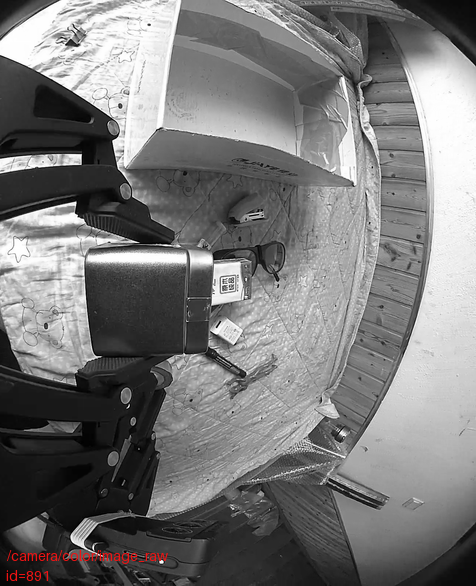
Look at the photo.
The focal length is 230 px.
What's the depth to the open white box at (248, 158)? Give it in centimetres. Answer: Its depth is about 20.2cm.
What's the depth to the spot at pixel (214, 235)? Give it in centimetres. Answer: It's about 30.0cm away.
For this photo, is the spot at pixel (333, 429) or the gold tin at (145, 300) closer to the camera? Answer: Pretty sure it's the gold tin at (145, 300).
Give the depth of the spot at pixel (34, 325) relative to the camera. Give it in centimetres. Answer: Around 18.6cm.
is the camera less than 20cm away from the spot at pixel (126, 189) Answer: yes
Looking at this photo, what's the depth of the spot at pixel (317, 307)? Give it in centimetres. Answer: It's 52.6cm away.
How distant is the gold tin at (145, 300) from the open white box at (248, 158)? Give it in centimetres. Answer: That's roughly 19.3cm.
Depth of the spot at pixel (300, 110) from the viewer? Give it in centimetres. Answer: Estimated at 30.7cm.
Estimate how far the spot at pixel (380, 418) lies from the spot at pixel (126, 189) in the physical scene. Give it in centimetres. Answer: Around 94.8cm, point to point.
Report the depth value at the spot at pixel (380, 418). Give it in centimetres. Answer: That's 59.7cm.
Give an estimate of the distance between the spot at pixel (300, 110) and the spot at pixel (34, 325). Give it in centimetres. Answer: They're about 54.1cm apart.
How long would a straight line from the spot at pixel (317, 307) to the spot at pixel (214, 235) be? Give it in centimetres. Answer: Estimated: 34.8cm.
